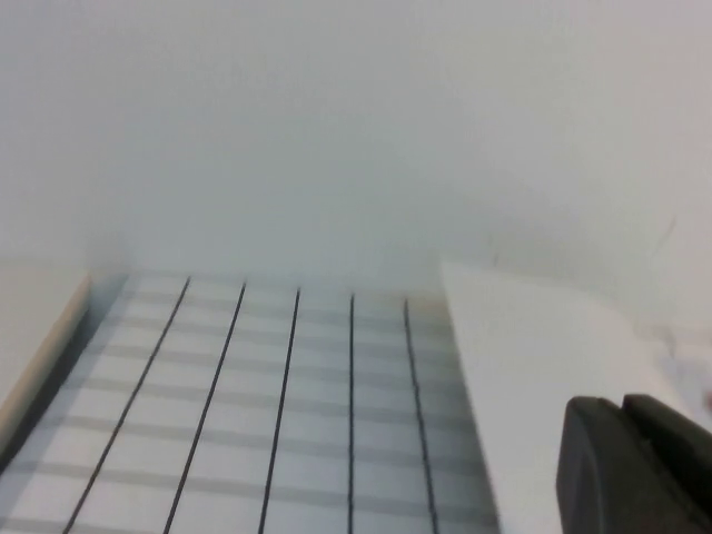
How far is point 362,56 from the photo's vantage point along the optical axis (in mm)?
537

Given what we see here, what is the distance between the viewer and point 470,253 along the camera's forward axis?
0.625m

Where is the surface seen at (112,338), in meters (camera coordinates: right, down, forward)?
(-0.179, 0.047, 0.506)

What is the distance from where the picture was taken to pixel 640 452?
9.1cm

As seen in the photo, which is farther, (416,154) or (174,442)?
(416,154)

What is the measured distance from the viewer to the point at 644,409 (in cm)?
10.3

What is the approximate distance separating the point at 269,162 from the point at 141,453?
0.277m

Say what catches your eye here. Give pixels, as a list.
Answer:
- blank sheet [534,368]

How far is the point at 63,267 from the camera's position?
1.996 feet

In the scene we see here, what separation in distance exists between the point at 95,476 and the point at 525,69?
1.407 ft

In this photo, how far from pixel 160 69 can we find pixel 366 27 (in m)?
0.168

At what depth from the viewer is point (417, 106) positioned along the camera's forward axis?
1.827 ft

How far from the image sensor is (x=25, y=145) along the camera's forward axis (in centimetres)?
57.8

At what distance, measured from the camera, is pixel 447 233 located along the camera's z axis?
2.021ft

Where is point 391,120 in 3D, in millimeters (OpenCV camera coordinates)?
(33, -130, 563)

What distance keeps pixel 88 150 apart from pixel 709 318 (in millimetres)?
591
